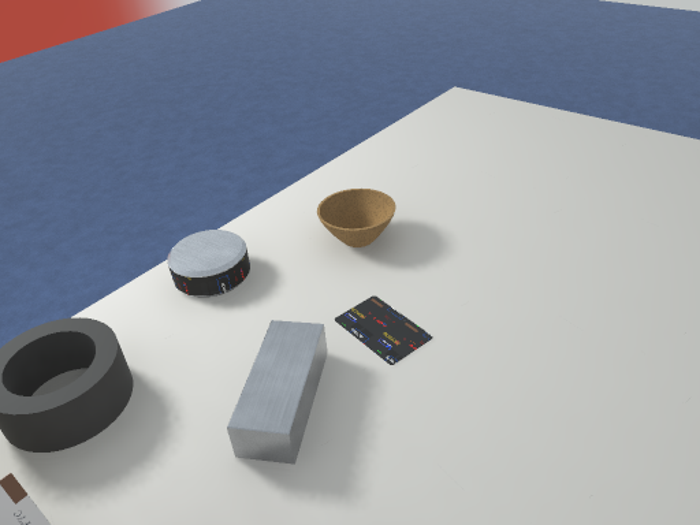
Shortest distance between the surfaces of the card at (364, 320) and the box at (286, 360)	3.3 centimeters
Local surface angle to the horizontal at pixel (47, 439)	90°
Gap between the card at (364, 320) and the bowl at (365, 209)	7.4 centimeters
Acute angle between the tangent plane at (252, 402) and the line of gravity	90°
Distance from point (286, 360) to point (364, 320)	11.4 centimeters
